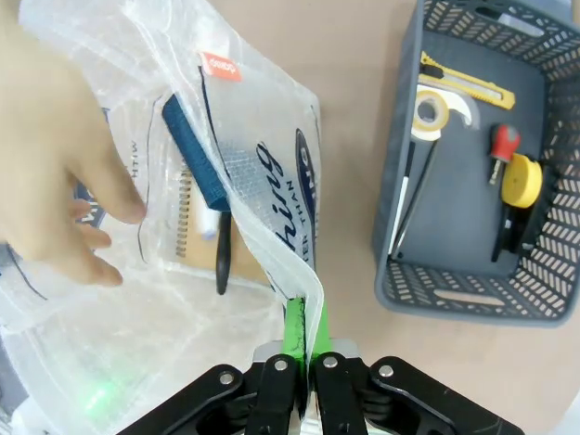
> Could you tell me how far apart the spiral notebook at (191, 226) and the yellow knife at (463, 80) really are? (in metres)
0.359
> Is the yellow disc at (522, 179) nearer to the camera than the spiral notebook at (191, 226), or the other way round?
yellow disc
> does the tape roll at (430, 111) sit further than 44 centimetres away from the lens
no
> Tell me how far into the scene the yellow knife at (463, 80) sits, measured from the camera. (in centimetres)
32.0
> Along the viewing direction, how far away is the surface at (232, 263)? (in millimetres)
389
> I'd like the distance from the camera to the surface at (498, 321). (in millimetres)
247
